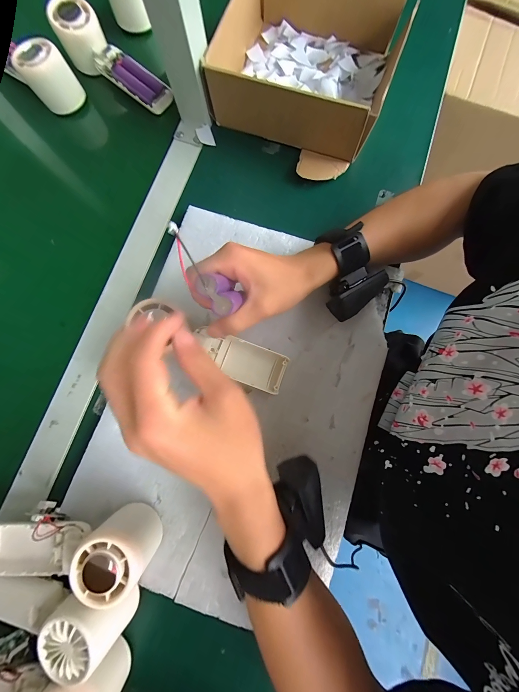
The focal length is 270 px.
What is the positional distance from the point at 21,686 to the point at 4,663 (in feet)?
0.082

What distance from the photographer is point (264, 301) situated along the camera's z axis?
0.226 m

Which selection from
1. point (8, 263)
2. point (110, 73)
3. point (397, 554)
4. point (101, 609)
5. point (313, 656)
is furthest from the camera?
point (8, 263)

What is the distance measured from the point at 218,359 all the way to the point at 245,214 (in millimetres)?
240

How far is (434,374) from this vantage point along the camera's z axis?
0.829 ft

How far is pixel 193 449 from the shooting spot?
0.157 metres

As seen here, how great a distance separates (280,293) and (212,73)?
0.918 feet

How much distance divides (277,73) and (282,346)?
37.7 centimetres

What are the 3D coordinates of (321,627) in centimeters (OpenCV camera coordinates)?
(4.5, 19.7, 20.0)

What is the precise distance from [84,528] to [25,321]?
32.6 centimetres

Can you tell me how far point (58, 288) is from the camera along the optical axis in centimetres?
44.9

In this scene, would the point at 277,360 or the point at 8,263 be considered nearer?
the point at 277,360

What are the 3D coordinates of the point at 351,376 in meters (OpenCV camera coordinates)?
(0.105, 0.033, 0.299)

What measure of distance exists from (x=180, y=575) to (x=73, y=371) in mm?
244

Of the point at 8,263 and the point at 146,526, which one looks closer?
the point at 146,526

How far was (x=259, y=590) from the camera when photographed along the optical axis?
0.596 ft

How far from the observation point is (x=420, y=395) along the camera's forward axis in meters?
0.265

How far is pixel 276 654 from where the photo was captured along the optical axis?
0.658 feet

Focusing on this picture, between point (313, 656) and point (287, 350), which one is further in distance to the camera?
point (287, 350)

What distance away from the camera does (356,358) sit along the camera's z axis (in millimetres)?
301

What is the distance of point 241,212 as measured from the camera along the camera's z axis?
396 mm

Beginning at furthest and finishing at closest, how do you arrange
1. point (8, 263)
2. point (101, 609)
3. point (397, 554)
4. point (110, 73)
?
point (8, 263) > point (110, 73) > point (397, 554) > point (101, 609)

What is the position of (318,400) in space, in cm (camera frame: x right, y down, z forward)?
(6.8, 6.0, 30.2)
